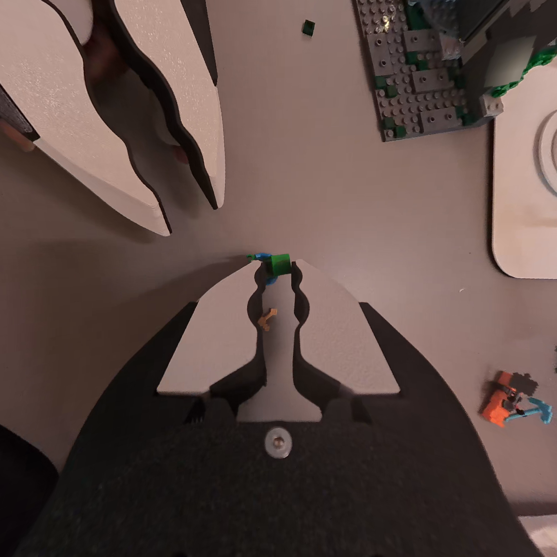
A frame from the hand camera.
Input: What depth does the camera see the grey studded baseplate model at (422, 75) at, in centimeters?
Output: 18.8 centimeters
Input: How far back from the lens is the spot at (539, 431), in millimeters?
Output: 214 millimeters
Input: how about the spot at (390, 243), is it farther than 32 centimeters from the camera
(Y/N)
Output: N
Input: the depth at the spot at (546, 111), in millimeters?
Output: 209 millimeters
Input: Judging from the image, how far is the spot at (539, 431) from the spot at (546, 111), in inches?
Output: 11.4 inches
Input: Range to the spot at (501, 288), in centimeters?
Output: 20.8 centimeters
